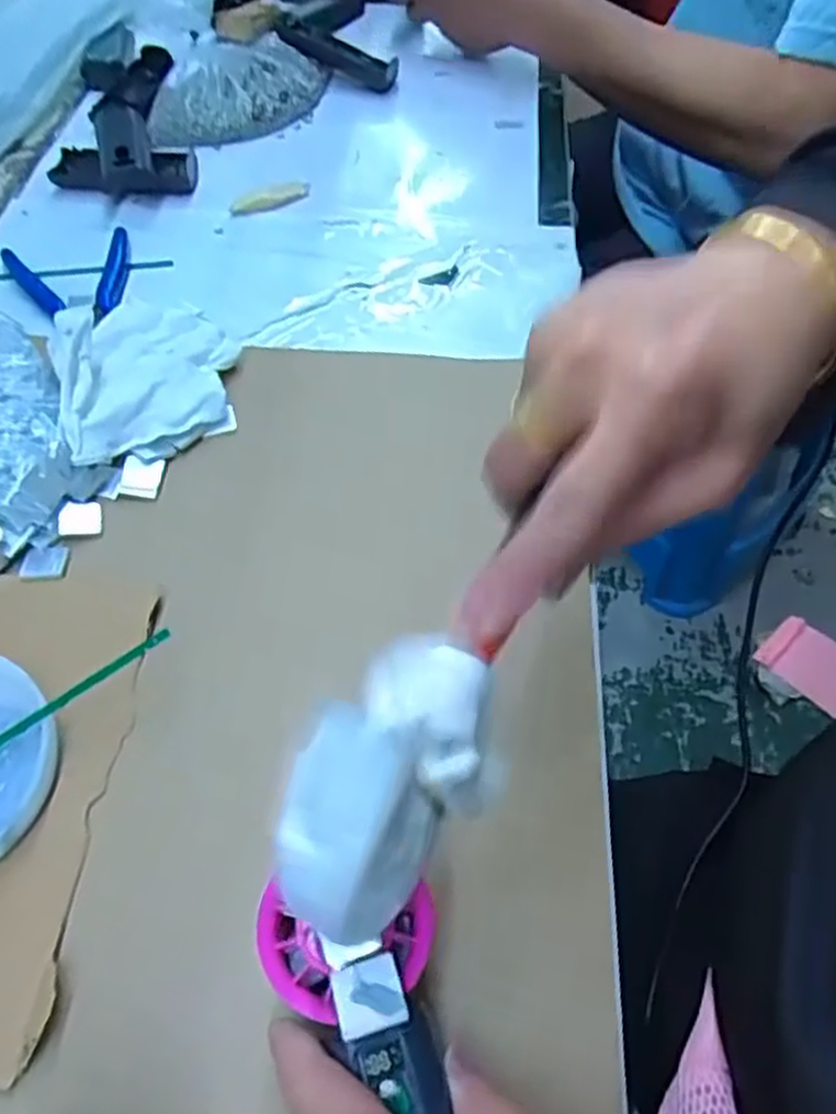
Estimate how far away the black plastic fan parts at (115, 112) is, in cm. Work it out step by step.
Edges: (148, 45), (147, 195)
Actual size ≈ 11.7 cm
Size in the image = √((148 − 147)² + (195 − 45)²) = 150 px
Focal length ≈ 800 px
Distance from the camera = focal length × actual size ÷ size in the image = 800 × 11.7 ÷ 150 = 62.4 cm
